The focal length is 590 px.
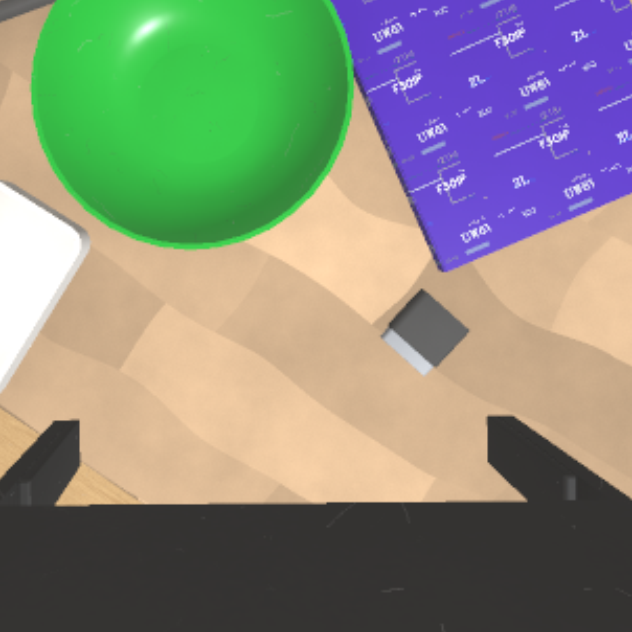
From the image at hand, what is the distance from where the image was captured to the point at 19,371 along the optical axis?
1.122 ft

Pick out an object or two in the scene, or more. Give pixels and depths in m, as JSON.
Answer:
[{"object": "bowl", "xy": [191, 86], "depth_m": 0.321}, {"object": "marker", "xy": [11, 7], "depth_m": 0.296}, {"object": "plug", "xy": [423, 331], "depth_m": 0.353}, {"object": "book", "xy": [492, 36], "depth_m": 0.327}]

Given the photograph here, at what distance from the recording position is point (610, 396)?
1.250 feet

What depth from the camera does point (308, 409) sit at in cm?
36.4

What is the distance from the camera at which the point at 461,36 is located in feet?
1.07

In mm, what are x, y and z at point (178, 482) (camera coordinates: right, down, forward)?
(-85, 99, 363)

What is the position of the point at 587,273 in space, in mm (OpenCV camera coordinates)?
(154, -27, 368)

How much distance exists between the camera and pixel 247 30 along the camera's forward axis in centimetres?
31.5

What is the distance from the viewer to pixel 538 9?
0.33 m

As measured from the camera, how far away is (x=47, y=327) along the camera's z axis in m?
0.34

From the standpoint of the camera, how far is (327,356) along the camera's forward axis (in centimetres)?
36.0
